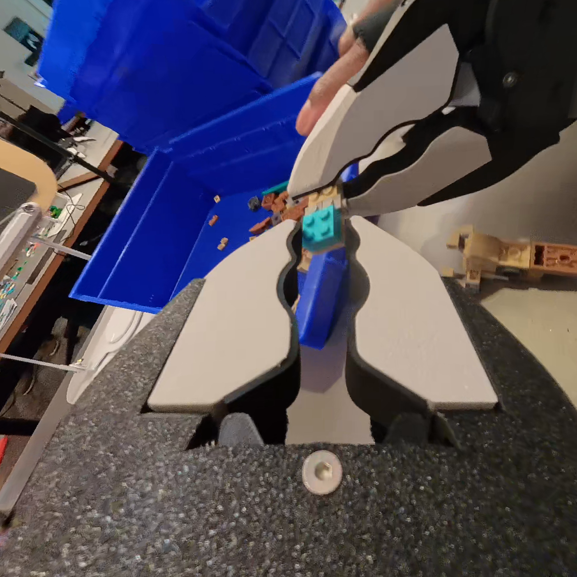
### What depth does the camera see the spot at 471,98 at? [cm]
Around 13.1 cm

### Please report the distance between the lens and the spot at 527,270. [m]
Around 0.176 m

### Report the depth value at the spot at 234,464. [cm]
Around 5.6 cm

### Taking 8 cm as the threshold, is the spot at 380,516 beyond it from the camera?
Nope

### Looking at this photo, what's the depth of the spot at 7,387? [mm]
Around 1548 mm

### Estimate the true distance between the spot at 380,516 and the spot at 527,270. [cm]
Around 18.4 cm

